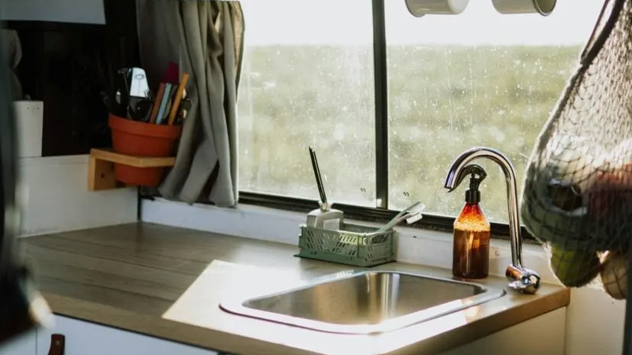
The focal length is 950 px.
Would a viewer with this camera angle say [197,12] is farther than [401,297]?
Yes

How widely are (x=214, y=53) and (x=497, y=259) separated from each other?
105cm

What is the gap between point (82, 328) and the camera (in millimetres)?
1993

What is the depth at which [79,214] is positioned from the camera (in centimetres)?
284

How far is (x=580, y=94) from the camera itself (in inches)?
58.9

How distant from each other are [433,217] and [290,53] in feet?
2.25

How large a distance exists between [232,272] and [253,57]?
2.78ft

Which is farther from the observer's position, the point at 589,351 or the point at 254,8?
the point at 254,8

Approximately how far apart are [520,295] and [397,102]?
73 centimetres

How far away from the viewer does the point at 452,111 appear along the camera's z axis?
2.44m

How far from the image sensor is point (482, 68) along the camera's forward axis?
7.76 ft

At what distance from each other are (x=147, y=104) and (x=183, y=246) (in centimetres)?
45

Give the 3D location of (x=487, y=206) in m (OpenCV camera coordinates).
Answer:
(0.43, 0.07, 2.37)

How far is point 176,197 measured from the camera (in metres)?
2.84

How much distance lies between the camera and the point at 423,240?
2365 mm

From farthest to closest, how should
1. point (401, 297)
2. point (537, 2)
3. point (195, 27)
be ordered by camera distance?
point (195, 27)
point (401, 297)
point (537, 2)

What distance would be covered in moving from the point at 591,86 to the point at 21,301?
127cm

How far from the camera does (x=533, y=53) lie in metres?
2.26

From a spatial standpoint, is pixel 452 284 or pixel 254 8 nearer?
pixel 452 284

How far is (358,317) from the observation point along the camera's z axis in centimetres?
224

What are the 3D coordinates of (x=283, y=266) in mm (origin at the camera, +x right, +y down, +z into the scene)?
(-79, 220, 2343)

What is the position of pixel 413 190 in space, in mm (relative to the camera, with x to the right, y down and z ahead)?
(259, 35, 2538)

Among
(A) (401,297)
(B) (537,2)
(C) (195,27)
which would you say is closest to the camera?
(B) (537,2)
